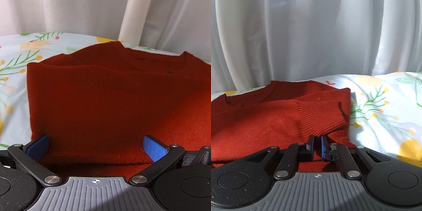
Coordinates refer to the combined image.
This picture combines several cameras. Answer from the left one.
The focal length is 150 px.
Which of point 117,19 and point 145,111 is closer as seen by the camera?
point 145,111

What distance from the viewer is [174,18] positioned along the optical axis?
313mm

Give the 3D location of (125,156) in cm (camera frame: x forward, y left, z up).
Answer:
(14.0, -2.0, -5.0)

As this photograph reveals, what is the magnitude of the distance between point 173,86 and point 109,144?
0.464ft

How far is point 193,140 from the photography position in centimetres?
16.2

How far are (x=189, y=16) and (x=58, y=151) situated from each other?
0.423 meters

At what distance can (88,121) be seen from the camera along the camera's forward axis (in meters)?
0.166

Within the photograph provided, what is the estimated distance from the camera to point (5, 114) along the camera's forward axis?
0.571ft

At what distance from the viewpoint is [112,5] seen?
29.2 centimetres

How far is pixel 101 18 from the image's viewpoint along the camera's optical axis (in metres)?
0.318

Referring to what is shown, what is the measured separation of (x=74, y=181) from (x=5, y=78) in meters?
0.241

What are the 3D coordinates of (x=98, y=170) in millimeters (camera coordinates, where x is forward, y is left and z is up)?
(136, 7, -64)

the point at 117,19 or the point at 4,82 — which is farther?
the point at 117,19

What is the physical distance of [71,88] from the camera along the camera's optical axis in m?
0.196

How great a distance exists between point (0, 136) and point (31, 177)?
0.452 feet

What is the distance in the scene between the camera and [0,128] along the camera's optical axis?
0.160 m

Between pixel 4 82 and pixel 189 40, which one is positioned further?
pixel 189 40
